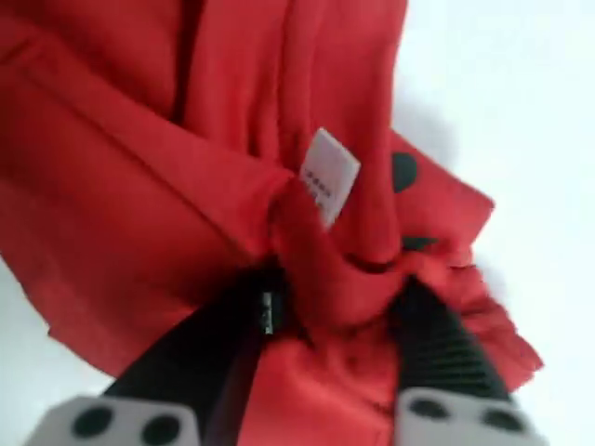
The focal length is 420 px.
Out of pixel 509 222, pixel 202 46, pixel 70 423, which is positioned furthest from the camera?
pixel 509 222

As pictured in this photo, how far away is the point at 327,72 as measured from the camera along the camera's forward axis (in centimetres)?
10.8

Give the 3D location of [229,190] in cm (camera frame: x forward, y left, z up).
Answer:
(11.8, 1.8, 0.7)

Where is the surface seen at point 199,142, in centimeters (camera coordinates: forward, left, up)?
(11.3, 2.5, 2.0)

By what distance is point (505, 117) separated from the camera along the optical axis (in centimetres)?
11.3

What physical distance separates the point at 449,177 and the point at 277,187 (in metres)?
0.05

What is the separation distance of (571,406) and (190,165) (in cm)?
16.2

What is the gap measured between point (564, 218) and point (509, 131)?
34mm

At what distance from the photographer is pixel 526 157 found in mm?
117

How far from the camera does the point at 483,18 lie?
10.3cm

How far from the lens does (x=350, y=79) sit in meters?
0.11

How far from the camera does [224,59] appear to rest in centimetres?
10.5

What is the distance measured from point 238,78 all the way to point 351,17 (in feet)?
0.10

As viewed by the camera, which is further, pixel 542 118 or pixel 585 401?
pixel 585 401

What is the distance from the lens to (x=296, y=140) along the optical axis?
113 mm

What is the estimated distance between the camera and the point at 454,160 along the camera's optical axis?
11.8 cm

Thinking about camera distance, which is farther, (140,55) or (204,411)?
(140,55)
